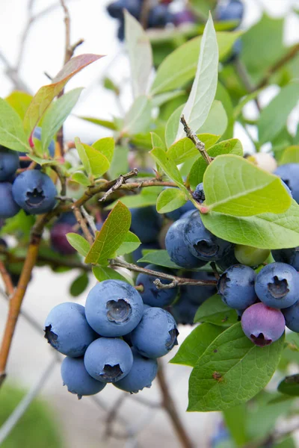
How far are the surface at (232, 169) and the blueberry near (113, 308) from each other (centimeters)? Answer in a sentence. That's roughly 5.0 centimeters.
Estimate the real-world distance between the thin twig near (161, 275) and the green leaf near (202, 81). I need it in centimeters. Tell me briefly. Somewhere around 5.8 centimeters.
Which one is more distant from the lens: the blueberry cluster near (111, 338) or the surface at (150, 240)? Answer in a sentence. I'd go with the surface at (150, 240).
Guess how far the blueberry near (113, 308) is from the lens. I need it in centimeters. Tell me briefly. 20.3 centimeters or so.
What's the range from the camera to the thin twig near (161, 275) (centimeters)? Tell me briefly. 21.4 centimeters from the camera.
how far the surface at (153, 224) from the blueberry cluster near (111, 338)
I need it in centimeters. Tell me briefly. Looks like 7.6 centimeters.
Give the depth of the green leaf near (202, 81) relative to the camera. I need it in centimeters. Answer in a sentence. It's 21.8 centimeters away.
